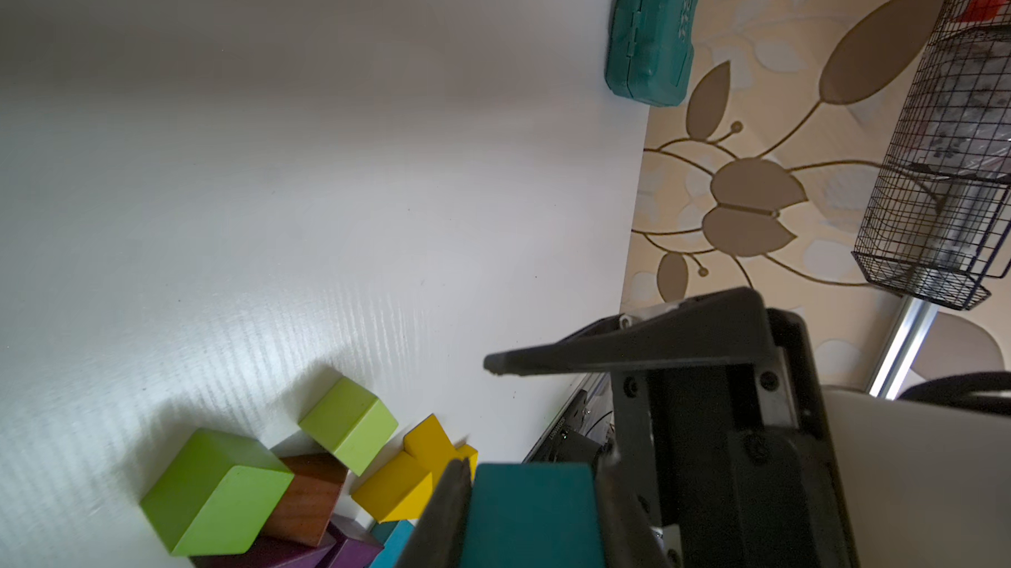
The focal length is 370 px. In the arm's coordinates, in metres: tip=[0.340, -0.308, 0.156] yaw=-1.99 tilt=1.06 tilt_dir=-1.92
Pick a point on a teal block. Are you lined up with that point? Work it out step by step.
Teal block: pixel (531, 531)
Going straight down, the gripper lands at: (248, 328)
Error right in the picture ≈ -0.015 m (measured parallel to the ground, though from here the point appears right of the landing spot)
Error up in the picture ≈ 0.007 m (measured parallel to the ground, though from here the point appears below the landing spot)
Picture right, in the arm's axes = (cos(yaw), sin(yaw)) = (cos(-1.99), sin(-1.99)) = (-0.407, -0.913)
Picture up, in the arm's axes = (-sin(yaw), cos(yaw)) = (0.913, -0.407)
Move = error right × picture right + error up × picture up = -0.015 × (-0.407, -0.913) + 0.007 × (0.913, -0.407) = (0.012, 0.011) m
New position = tip + move = (0.340, -0.308) + (0.012, 0.011) = (0.352, -0.297) m
Length of the move = √(0.012² + 0.011²) = 0.016 m
Lined up (within 0.02 m)? 0.016 < 0.02, so yes
